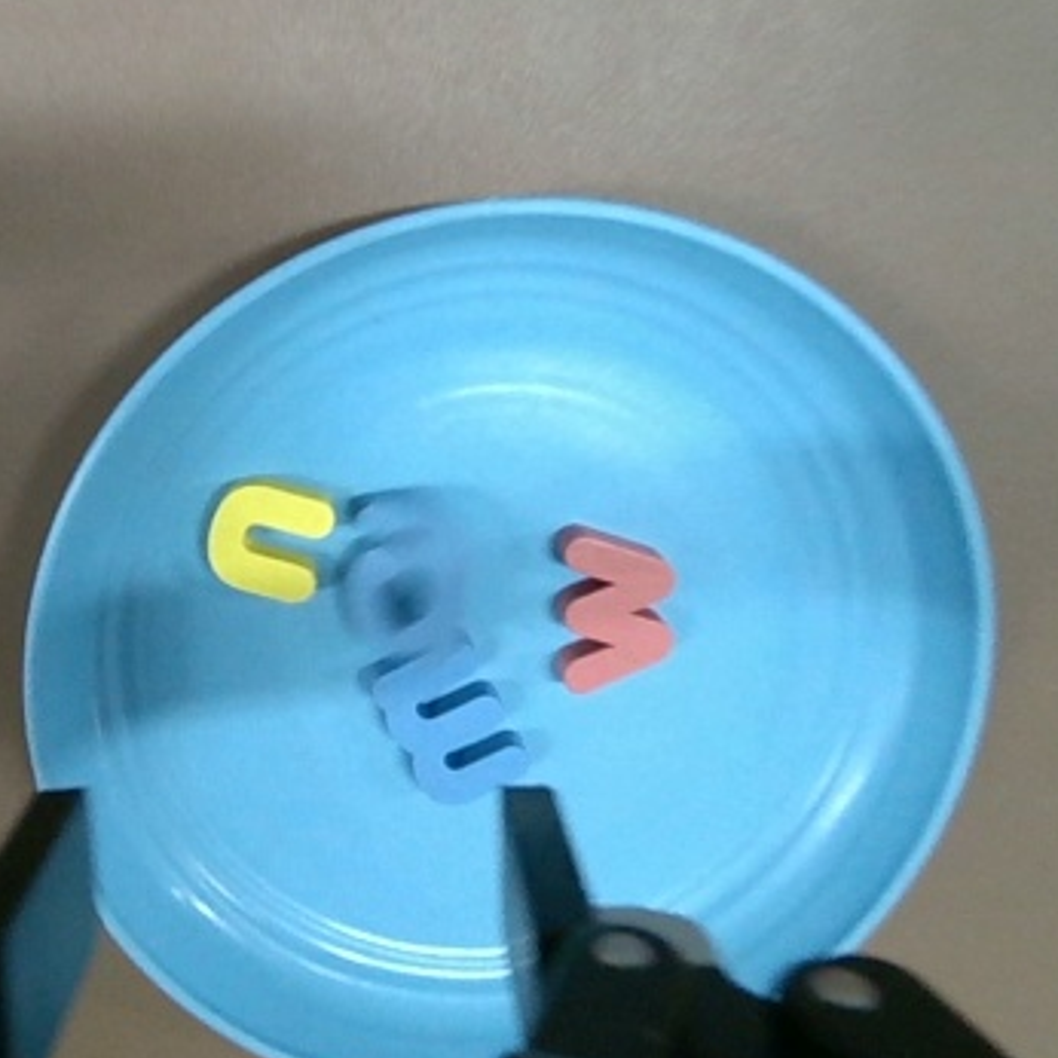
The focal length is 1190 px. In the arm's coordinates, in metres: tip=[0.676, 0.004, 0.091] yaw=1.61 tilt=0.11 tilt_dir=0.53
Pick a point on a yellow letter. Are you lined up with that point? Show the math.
Yellow letter: pixel (267, 539)
Where the gripper would land: (296, 605)
Offset right in the picture ≈ -0.006 m
Offset up in the picture ≈ 0.013 m
Picture right, in the arm's axes = (cos(yaw), sin(yaw)) = (cos(1.61), sin(1.61)) = (-0.039, 0.999)
Picture up, in the arm's axes = (-sin(yaw), cos(yaw)) = (-0.999, -0.039)
Move = offset right · picture right + offset up · picture up = -0.006 · (-0.039, 0.999) + 0.013 · (-0.999, -0.039) = (-0.013, -0.007) m
Goal = tip + move = (0.676, 0.004) + (-0.013, -0.007) = (0.663, -0.003) m
Distance to move = √((-0.013)² + (-0.007)²) = 0.015 m
Lined up (within 0.02 m)? 0.015 < 0.02, so yes
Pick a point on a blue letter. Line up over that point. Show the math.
Blue letter: pixel (457, 723)
Where the gripper would land: (296, 605)
Offset right in the picture ≈ 0.034 m
Offset up in the picture ≈ -0.028 m
Picture right, in the arm's axes = (cos(yaw), sin(yaw)) = (cos(1.61), sin(1.61)) = (-0.039, 0.999)
Picture up, in the arm's axes = (-sin(yaw), cos(yaw)) = (-0.999, -0.039)
Move = offset right · picture right + offset up · picture up = 0.034 · (-0.039, 0.999) + (-0.028) · (-0.999, -0.039) = (0.027, 0.035) m
Goal = tip + move = (0.676, 0.004) + (0.027, 0.035) = (0.703, 0.039) m
Distance to move = √(0.027² + 0.035²) = 0.044 m
Lined up to begin with (within 0.02 m)? 0.044 ≥ 0.02, so no
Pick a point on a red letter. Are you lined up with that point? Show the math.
Red letter: pixel (619, 610)
Where the gripper would land: (296, 605)
Offset right in the picture ≈ 0.068 m
Offset up in the picture ≈ -0.004 m
Picture right, in the arm's axes = (cos(yaw), sin(yaw)) = (cos(1.61), sin(1.61)) = (-0.039, 0.999)
Picture up, in the arm's axes = (-sin(yaw), cos(yaw)) = (-0.999, -0.039)
Move = offset right · picture right + offset up · picture up = 0.068 · (-0.039, 0.999) + (-0.004) · (-0.999, -0.039) = (0.001, 0.068) m
Goal = tip + move = (0.676, 0.004) + (0.001, 0.068) = (0.677, 0.072) m
Distance to move = √(0.001² + 0.068²) = 0.068 m
Lined up (within 0.02 m)? 0.068 ≥ 0.02, so no
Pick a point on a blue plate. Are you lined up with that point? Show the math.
Blue plate: pixel (765, 463)
Where the gripper would land: (296, 605)
Offset right in the picture ≈ 0.099 m
Offset up in the picture ≈ 0.027 m
Picture right, in the arm's axes = (cos(yaw), sin(yaw)) = (cos(1.61), sin(1.61)) = (-0.039, 0.999)
Picture up, in the arm's axes = (-sin(yaw), cos(yaw)) = (-0.999, -0.039)
Move = offset right · picture right + offset up · picture up = 0.099 · (-0.039, 0.999) + 0.027 · (-0.999, -0.039) = (-0.031, 0.098) m
Goal = tip + move = (0.676, 0.004) + (-0.031, 0.098) = (0.645, 0.102) m
Distance to move = √((-0.031)² + 0.098²) = 0.103 m
Lined up (within 0.02 m)? 0.103 ≥ 0.02, so no
